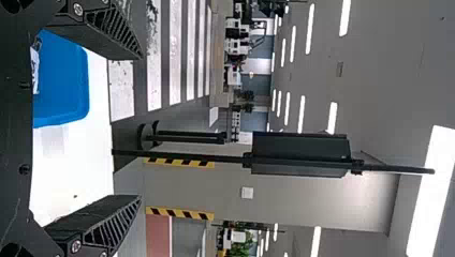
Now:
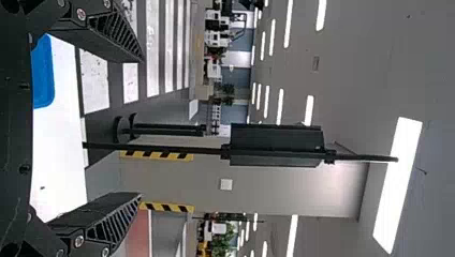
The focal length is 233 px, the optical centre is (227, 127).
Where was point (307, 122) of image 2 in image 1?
[331, 130]
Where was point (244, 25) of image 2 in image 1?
[264, 32]
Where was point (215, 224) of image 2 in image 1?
[234, 232]
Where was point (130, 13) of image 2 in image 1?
[155, 25]
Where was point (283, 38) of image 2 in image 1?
[305, 44]
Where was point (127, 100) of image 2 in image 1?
[150, 108]
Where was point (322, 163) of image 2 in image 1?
[348, 173]
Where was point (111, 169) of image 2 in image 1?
[134, 175]
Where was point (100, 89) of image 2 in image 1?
[126, 98]
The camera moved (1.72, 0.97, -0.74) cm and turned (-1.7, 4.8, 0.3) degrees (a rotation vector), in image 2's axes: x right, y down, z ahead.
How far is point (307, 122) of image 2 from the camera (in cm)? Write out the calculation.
Same point in image 1: (331, 130)
Lens distortion: small
Without the rotation = (331, 130) rotated by (1.7, -4.8, -0.3) degrees = (308, 123)
Parallax in x = 308 − 307 = 1 px, too small to triangulate
Depth ≈ 419.1 cm
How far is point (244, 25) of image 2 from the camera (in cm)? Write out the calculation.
Same point in image 1: (264, 32)
Lens distortion: small
Without the rotation = (264, 32) rotated by (1.7, -4.8, -0.3) degrees = (244, 25)
Parallax in x = 244 − 244 = 0 px, too small to triangulate
Depth ≈ 954.2 cm
